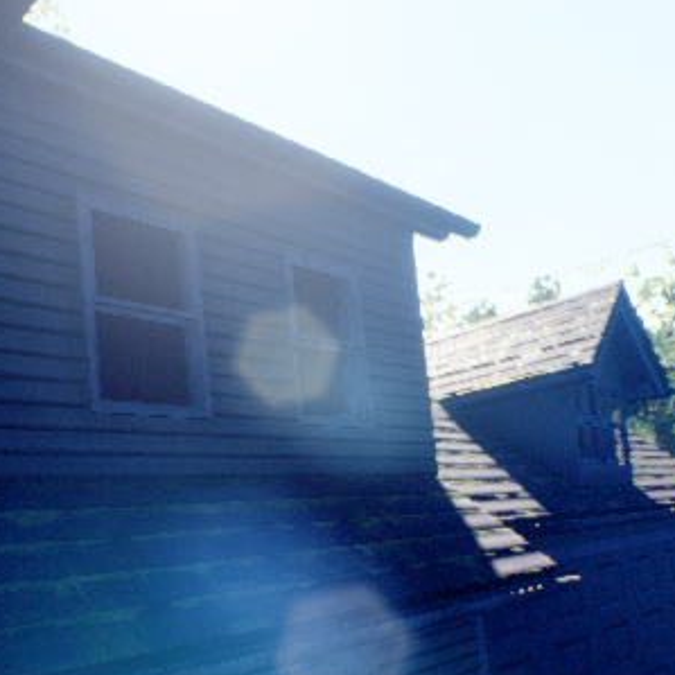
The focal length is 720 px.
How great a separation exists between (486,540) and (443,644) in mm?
1431

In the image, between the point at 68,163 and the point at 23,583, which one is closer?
the point at 23,583

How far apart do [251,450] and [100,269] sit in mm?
1852

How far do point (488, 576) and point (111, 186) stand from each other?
4.31 meters

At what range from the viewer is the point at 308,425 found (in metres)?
6.52

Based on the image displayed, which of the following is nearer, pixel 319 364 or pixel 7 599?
pixel 7 599

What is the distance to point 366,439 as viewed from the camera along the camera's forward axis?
7.09 meters

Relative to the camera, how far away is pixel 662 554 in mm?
12184

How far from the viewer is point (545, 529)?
27.6ft

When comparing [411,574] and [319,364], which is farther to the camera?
[319,364]

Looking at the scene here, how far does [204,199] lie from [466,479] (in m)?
4.72

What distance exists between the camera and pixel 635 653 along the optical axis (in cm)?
1058

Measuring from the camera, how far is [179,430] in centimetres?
549

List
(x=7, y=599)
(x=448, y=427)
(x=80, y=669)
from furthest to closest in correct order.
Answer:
(x=448, y=427)
(x=7, y=599)
(x=80, y=669)

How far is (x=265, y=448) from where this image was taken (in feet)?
20.0

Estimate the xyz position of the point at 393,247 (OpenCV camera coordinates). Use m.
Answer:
(0.60, -0.91, 8.24)

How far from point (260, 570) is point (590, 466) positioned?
806 centimetres

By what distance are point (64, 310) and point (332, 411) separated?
10.2 ft

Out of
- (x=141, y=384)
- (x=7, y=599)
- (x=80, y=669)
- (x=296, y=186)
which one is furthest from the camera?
(x=296, y=186)

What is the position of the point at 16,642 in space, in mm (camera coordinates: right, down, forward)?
(-1519, 1432, 3149)

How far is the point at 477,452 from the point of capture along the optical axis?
10249 millimetres

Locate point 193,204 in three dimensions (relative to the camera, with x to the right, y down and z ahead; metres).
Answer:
(-1.20, -1.04, 6.23)

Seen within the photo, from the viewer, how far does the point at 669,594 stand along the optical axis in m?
12.0
